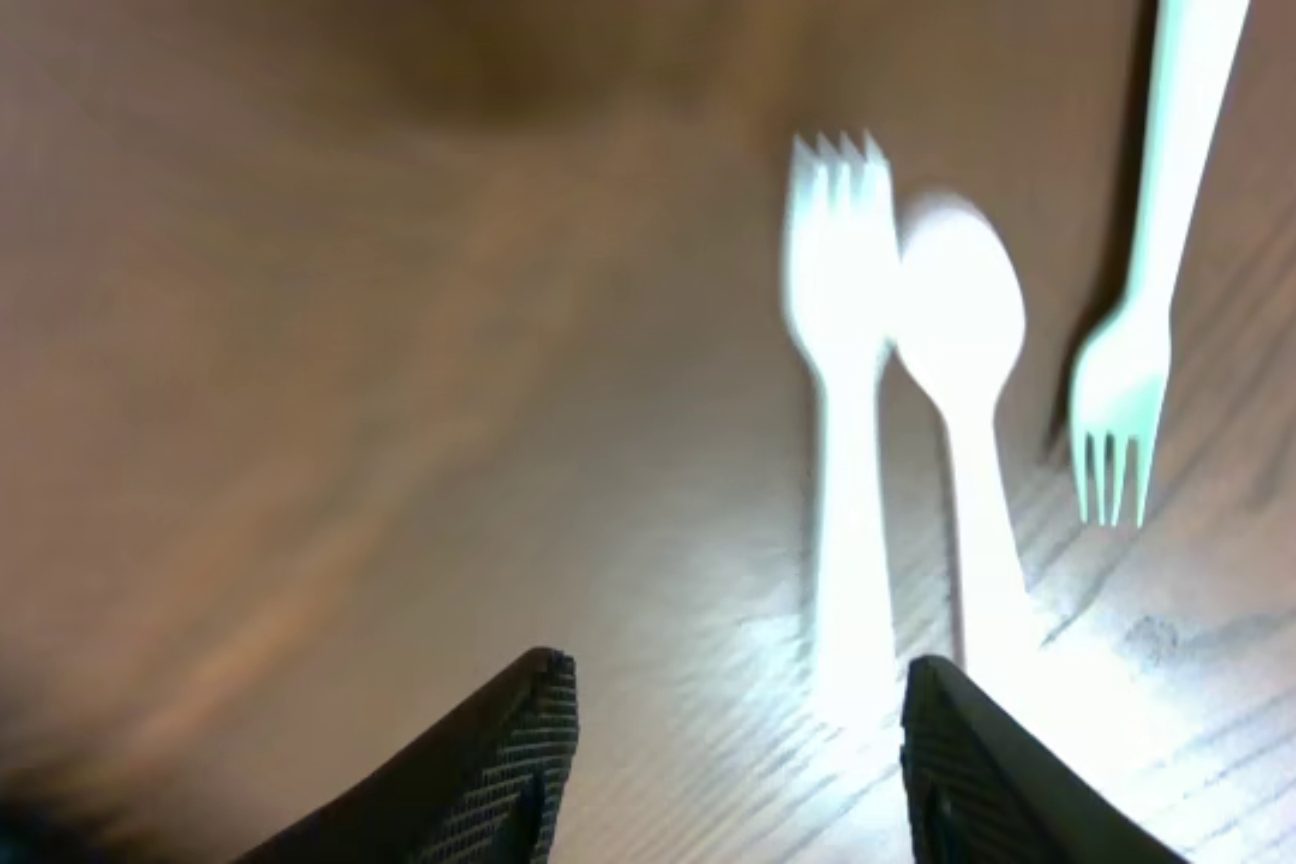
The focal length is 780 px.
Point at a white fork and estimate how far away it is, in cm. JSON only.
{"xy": [841, 219], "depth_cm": 19.9}
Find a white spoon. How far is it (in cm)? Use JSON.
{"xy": [958, 325], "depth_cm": 20.5}
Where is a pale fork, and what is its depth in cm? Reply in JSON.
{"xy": [1129, 349], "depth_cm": 20.3}
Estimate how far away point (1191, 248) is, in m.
0.201
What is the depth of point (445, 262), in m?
0.201
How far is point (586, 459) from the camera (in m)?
0.214
